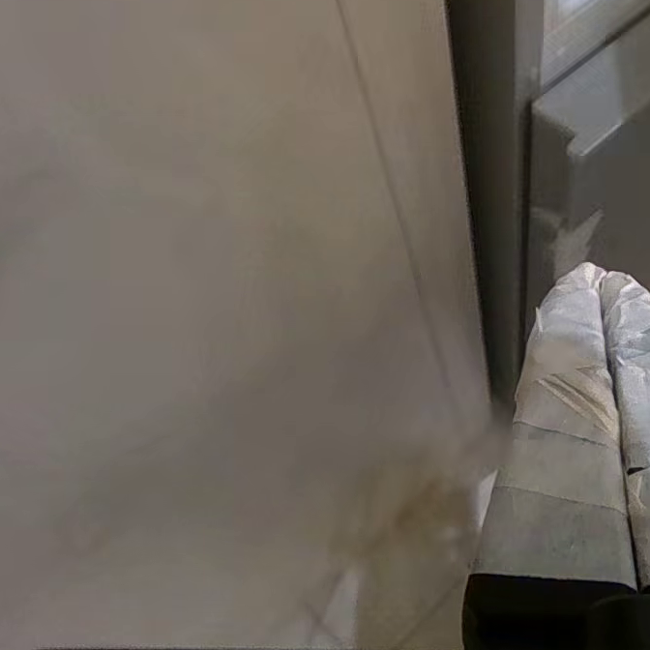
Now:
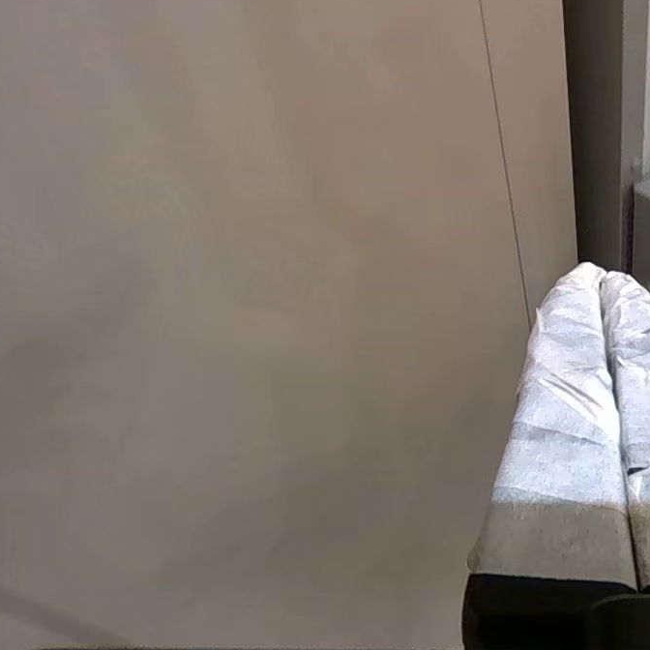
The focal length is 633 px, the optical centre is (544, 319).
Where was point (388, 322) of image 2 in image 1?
[236, 301]
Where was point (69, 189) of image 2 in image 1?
out of view
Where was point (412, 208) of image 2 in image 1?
[245, 167]
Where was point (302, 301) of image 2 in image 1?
[107, 307]
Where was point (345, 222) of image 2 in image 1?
[149, 203]
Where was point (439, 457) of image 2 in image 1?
[324, 411]
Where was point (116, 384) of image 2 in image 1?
out of view
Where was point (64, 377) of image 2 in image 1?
out of view
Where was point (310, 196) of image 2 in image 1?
[83, 181]
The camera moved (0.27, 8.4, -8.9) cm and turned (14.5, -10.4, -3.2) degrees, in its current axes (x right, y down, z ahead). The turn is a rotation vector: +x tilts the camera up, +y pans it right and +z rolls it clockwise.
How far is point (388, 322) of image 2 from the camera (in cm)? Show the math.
Match in image 1: (236, 301)
Lens distortion: small
With the camera's turn undone = (236, 301) rotated by (-14.5, 10.4, 3.2) degrees = (360, 446)
Parallax in y = 446 - 322 = 124 px
Pixels from centre = 446 - 319 = 127 px
Depth = (focal length × move down - pixels from centre × move ahead) / parallax = (633 × 8.4 - 127 × (-8.9)) / 124 = (5317.2 - (-1130.3)) / 124 = 6447.5 / 124 = 52.0 cm
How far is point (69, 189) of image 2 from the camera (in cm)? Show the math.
Match in image 1: out of view, so can't triangulate
Depth by eye ≈ 31.7 cm
